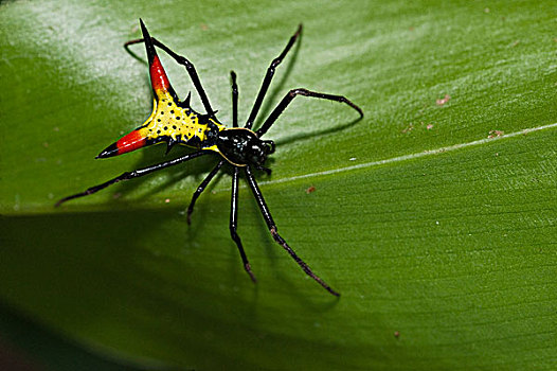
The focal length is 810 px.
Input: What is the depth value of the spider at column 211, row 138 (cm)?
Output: approx. 5.1 cm
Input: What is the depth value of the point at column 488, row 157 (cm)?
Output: approx. 4.6 cm
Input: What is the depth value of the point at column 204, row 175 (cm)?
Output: approx. 4.9 cm
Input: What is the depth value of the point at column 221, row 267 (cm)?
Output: approx. 5.0 cm
